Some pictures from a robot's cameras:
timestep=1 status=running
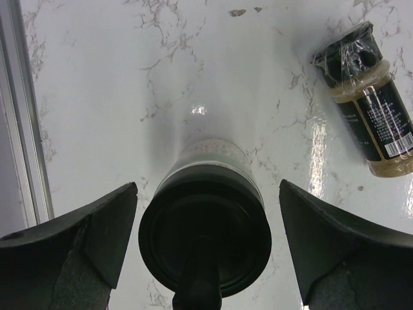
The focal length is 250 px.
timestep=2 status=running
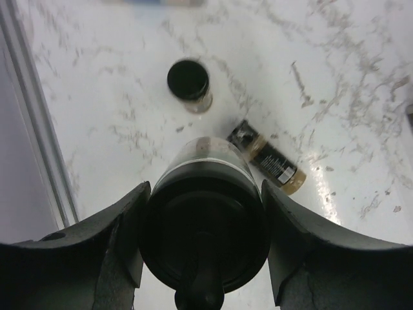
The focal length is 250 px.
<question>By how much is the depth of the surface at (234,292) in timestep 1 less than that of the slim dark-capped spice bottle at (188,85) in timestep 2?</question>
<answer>0.123 meters</answer>
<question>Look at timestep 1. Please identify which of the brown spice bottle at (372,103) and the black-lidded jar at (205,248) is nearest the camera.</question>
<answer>the black-lidded jar</answer>
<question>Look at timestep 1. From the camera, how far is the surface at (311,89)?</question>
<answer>0.202 meters</answer>
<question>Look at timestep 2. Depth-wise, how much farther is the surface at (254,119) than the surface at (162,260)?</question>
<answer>0.230 meters</answer>
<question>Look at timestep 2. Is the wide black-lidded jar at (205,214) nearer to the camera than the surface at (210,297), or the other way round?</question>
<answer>the surface at (210,297)</answer>
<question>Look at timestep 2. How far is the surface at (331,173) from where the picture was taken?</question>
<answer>0.337 meters</answer>
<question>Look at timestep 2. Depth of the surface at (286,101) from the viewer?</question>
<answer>0.339 meters</answer>
